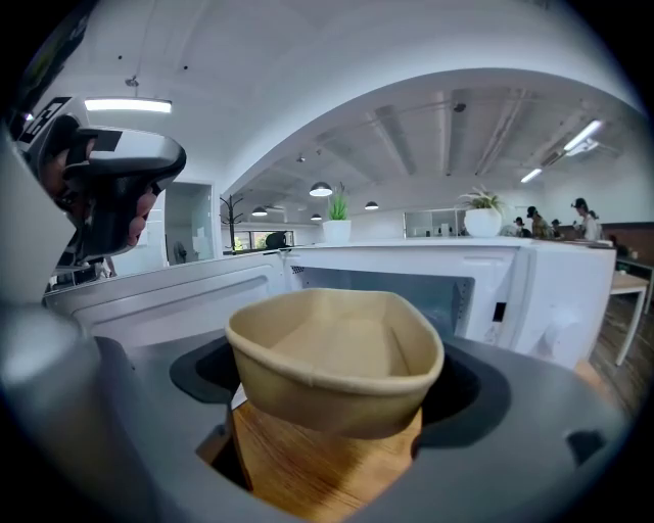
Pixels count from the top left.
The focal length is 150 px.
the spot at pixel (416, 179) distance from lens ... 17.3 feet
the spot at pixel (331, 215) observed depth ... 1.1 feet
measured depth of the spot at pixel (277, 134) ... 4.8 feet
the spot at pixel (442, 200) z-depth ... 16.4 feet
